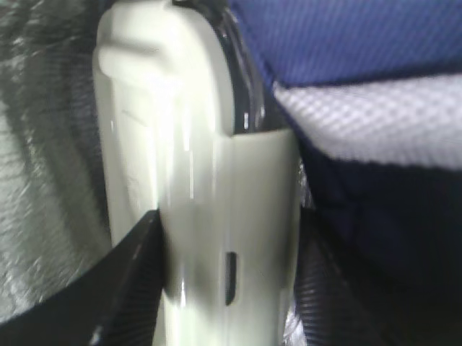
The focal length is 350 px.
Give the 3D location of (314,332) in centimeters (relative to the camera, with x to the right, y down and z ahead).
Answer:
(2.3, 4.7, 9.8)

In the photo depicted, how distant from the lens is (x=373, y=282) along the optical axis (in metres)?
0.076

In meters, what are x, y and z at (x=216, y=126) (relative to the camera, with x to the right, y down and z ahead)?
(-0.004, -0.008, 0.082)

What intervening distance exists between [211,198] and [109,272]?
0.029 meters

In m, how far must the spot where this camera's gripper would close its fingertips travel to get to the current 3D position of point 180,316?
0.030

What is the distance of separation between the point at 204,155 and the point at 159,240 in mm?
35

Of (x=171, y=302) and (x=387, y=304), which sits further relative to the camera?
(x=171, y=302)

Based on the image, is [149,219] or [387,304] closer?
[387,304]

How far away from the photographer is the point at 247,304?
3.80 inches

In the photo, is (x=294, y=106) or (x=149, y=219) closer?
(x=294, y=106)

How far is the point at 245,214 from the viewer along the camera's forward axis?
0.088 metres

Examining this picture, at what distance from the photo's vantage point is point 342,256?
0.284 feet

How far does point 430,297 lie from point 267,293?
0.133 ft

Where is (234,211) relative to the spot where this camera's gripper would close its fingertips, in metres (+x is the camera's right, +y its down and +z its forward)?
(0.002, -0.012, -0.033)

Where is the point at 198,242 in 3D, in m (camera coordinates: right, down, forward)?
(-0.009, 0.022, 0.094)

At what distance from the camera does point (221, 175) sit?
8.5cm

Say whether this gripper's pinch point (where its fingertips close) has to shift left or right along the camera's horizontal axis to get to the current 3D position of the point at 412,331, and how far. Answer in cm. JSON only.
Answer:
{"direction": "right", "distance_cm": 3.0}

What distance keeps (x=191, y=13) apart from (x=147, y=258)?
63mm

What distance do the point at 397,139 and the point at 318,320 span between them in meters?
0.053

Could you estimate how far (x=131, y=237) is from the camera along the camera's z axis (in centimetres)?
9.7

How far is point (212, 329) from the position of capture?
10.1 cm

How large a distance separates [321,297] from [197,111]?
0.186ft

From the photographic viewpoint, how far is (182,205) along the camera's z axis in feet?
0.307

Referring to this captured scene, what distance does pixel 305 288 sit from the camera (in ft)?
0.347
